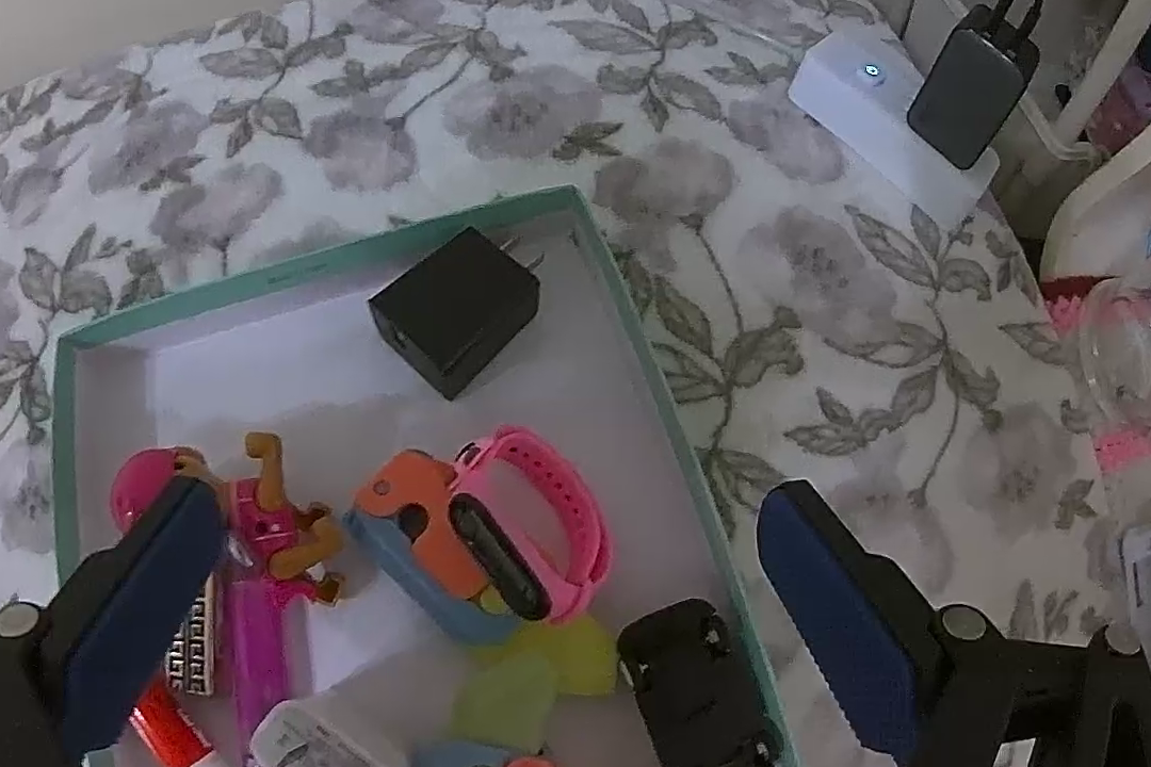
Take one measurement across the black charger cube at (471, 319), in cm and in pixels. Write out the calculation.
True span ~ 4.6 cm
Opposite edges: (416, 264), (503, 351)
Span in the image = sqrt((503 - 416)**2 + (351 - 264)**2) = 123 px
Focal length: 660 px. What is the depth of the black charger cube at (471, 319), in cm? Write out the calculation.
Distance = focal length * true span / span in the image = 660 * 4.6 / 123 = 24.7 cm
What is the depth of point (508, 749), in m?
0.16
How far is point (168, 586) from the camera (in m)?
0.09
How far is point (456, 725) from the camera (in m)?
0.17
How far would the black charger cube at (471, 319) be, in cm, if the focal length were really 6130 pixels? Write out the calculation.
Distance = focal length * true span / span in the image = 6130 * 4.6 / 123 = 229.3 cm
